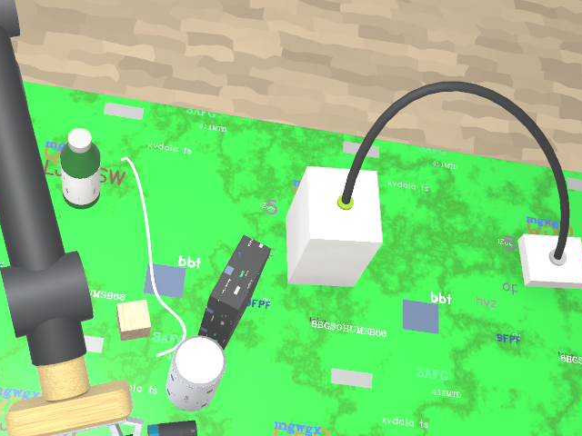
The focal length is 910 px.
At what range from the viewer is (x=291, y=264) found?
1.285 metres

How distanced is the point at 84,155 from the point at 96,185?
0.083 metres

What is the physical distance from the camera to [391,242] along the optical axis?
1.370 metres

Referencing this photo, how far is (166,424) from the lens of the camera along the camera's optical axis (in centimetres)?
115.7

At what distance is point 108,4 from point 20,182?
138.2cm

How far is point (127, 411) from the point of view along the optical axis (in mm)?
950

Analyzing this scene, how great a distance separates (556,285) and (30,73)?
130.8cm

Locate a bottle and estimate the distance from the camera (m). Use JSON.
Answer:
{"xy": [80, 170], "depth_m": 1.200}

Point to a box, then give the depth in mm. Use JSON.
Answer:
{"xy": [234, 291], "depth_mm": 1091}

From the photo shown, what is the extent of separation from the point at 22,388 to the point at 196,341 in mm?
248

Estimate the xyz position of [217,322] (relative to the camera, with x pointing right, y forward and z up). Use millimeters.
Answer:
(-92, 1141, -131)

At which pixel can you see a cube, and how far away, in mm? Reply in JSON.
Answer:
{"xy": [133, 320], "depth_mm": 1198}

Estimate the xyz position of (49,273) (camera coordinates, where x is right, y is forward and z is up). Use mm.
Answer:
(-248, 929, -57)

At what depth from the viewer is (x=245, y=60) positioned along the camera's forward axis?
222.6 cm

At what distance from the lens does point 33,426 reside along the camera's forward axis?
934mm

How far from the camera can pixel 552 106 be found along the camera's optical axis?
2343 millimetres

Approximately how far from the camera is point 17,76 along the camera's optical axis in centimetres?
96.9
